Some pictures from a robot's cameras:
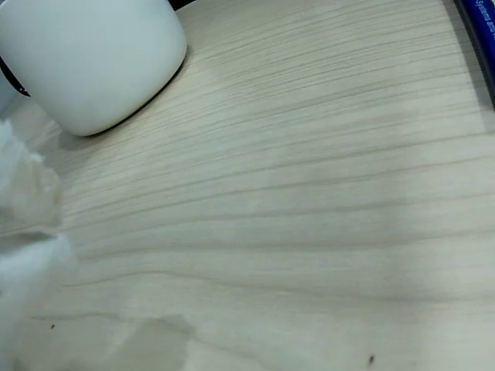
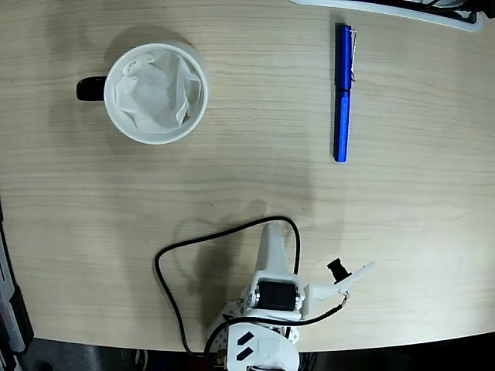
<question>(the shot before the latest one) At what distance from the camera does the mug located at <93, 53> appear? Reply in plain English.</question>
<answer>158 mm or so.</answer>
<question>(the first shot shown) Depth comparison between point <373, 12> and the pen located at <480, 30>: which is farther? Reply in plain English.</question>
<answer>Point <373, 12> lies farther out.</answer>
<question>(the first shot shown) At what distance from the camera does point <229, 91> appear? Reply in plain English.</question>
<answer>157 mm.</answer>
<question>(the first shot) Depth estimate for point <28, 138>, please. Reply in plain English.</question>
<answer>278 mm, roughly.</answer>
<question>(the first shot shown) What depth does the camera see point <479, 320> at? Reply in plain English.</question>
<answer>That's 63 mm.</answer>
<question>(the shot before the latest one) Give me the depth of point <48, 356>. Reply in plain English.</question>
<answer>It's 107 mm away.</answer>
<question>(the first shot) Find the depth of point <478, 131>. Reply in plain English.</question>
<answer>88 mm or so.</answer>
